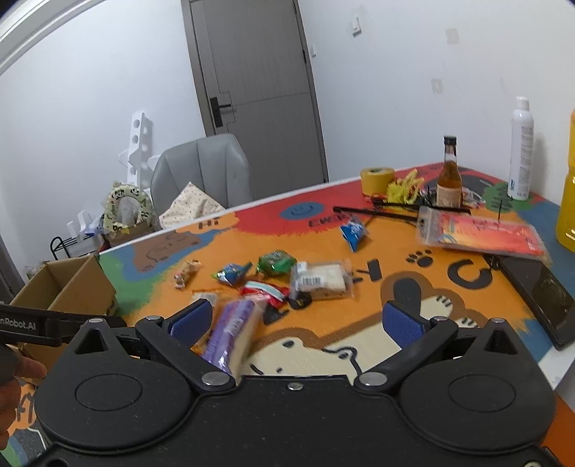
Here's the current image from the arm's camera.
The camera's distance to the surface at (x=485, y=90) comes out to 534 millimeters.
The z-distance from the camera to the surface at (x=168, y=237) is 585 millimeters.
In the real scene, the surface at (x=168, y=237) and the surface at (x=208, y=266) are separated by 214 millimeters, point to point.
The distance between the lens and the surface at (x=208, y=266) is 442 millimeters.
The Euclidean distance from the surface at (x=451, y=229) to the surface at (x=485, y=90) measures 531 millimeters.
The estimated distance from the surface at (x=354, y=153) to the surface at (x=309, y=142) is 603 millimeters.
